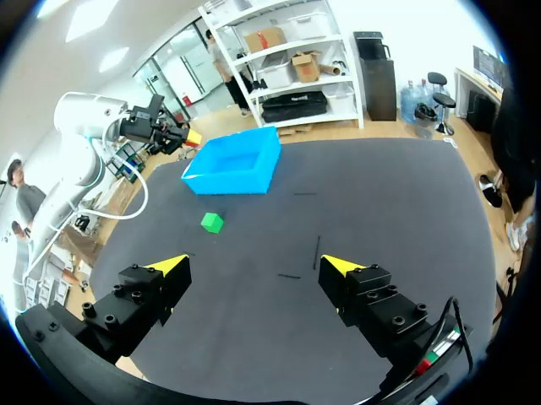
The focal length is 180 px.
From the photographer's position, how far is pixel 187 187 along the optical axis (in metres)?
0.538

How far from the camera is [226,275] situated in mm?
292

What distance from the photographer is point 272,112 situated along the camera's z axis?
1.776 meters

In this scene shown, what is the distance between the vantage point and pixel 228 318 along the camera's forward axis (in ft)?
0.772

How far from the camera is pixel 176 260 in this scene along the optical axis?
96mm

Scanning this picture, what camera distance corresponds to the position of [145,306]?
0.170 ft

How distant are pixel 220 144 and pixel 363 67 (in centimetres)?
162.9

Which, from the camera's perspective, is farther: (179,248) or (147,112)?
(179,248)

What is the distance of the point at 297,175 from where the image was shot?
1.267 ft

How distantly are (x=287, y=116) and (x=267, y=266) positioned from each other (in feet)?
5.829

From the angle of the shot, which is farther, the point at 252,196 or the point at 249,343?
the point at 252,196

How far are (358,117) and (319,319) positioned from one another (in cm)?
180.4

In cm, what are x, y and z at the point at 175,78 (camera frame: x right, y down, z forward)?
(-193.9, -268.3, 308.0)

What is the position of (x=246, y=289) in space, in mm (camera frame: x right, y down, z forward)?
(-23, 151, 261)

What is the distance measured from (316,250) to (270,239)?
0.276ft

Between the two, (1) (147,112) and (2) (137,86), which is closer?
(1) (147,112)

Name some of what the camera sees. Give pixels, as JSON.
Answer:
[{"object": "box", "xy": [232, 169]}]

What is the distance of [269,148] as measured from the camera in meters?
0.390
